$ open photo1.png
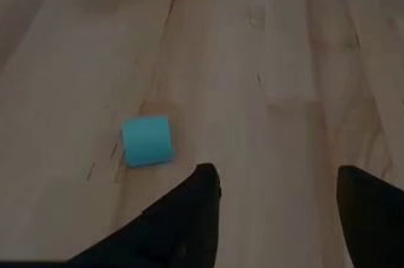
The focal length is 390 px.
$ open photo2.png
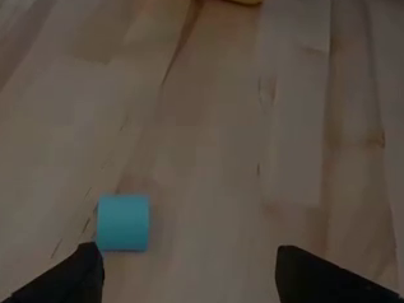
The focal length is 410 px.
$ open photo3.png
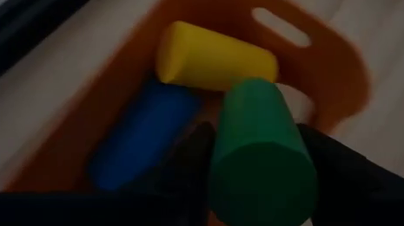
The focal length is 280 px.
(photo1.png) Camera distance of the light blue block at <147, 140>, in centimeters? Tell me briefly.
Depth: 25 centimetres.
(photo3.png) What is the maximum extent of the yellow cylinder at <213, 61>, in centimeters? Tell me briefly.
Looks like 6 centimetres.
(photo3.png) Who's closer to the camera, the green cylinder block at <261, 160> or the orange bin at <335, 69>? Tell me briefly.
Pretty sure it's the green cylinder block.
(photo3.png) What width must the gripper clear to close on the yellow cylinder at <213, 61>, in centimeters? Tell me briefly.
Looks like 3 centimetres.
